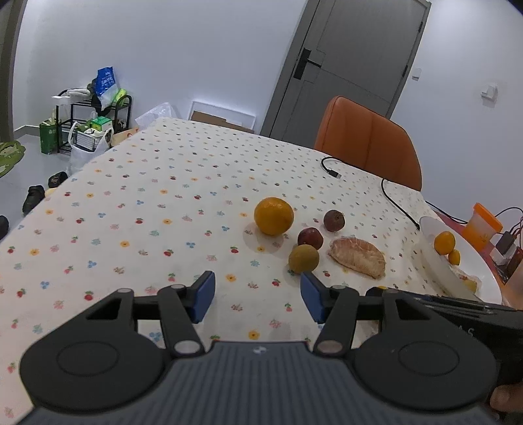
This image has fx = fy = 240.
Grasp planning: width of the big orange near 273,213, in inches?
Approximately 1.4 inches.
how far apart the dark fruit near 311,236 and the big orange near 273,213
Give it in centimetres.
They're about 4.3 centimetres apart.
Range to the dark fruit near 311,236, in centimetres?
Depth: 22.9 centimetres.
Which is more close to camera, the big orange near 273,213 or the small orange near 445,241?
The big orange is the nearer one.
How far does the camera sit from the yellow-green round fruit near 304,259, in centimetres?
The yellow-green round fruit near 304,259 sits about 20.2 centimetres away.
